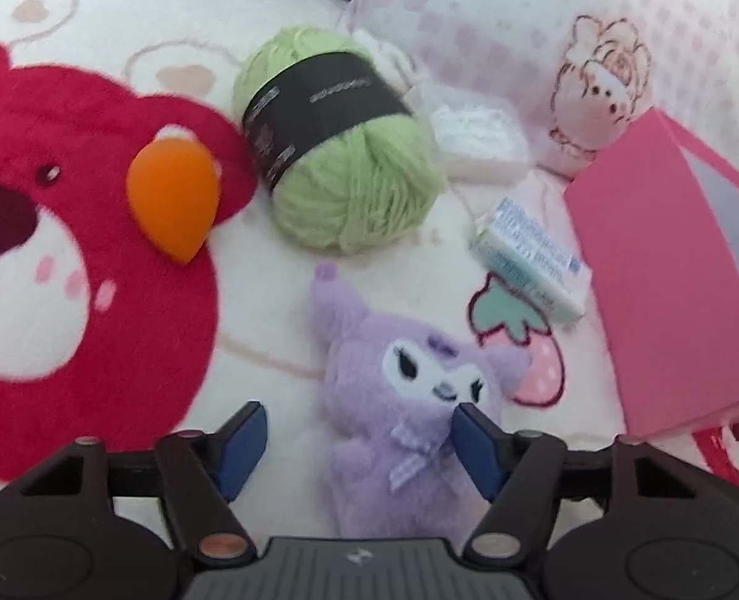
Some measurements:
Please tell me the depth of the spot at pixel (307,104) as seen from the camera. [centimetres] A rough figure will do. 19
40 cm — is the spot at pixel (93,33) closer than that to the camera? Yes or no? Yes
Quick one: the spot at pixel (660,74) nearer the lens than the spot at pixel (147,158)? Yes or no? No
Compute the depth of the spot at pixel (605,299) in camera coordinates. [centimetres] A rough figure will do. 30
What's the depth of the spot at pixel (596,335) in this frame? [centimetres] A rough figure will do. 29
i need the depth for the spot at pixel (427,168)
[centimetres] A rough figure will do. 20
